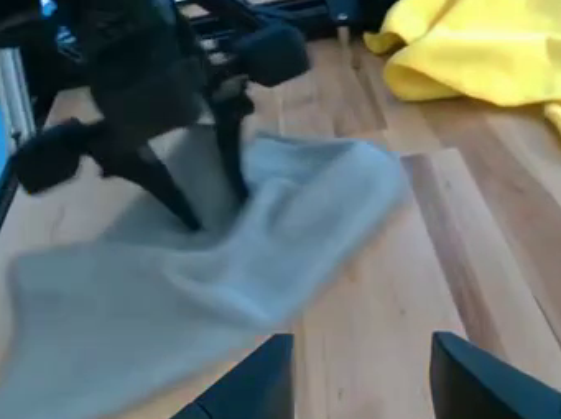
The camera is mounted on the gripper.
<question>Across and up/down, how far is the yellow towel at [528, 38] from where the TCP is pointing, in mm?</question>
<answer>Right by 162 millimeters; up by 77 millimeters.</answer>
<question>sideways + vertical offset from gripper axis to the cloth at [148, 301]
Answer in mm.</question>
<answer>Left by 118 millimeters; down by 86 millimeters.</answer>
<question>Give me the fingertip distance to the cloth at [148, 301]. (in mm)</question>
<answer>261 millimeters.</answer>
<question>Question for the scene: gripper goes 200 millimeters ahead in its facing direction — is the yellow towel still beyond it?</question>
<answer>Yep.</answer>
